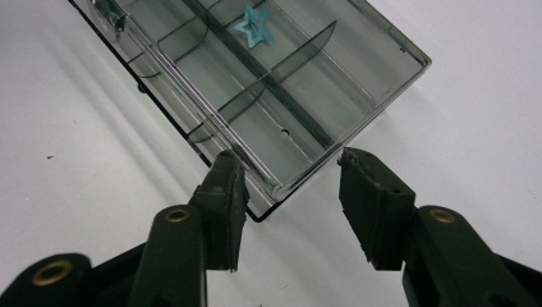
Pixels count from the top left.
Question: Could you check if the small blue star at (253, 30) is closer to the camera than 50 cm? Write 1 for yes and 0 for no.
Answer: 1

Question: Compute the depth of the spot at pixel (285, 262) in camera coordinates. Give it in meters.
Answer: Approximately 0.163 m.

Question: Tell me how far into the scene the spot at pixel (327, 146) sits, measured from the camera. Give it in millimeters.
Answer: Approximately 181 mm.

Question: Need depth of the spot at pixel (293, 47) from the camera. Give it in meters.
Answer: Approximately 0.200 m.

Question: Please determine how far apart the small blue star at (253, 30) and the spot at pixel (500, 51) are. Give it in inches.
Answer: Approximately 7.4 in.

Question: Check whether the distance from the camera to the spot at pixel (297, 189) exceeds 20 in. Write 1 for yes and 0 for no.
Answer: 0

